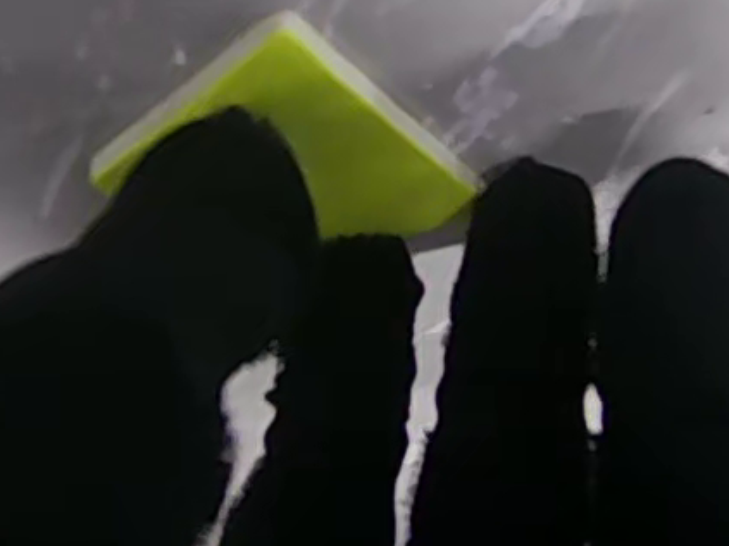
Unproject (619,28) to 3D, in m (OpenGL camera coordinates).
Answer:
(0.028, 0.027, -0.103)

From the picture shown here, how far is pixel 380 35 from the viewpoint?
0.102m

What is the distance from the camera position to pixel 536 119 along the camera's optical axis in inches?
4.57

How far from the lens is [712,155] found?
0.126 metres

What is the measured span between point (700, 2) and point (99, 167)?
74 millimetres

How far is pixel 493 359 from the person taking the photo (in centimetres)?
11.4

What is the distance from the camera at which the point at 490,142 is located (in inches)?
4.71

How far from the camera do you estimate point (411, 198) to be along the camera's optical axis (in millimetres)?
127

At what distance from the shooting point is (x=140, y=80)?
106 millimetres

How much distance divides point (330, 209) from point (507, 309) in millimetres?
29

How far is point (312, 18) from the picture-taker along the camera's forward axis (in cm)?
9.9

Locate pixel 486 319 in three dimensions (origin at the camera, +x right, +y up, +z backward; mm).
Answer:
(15, -6, -116)

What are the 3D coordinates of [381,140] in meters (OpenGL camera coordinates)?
(0.002, 0.016, -0.115)

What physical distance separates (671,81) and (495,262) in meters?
0.030

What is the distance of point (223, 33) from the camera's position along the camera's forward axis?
0.101m

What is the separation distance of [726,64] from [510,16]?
2.9 centimetres
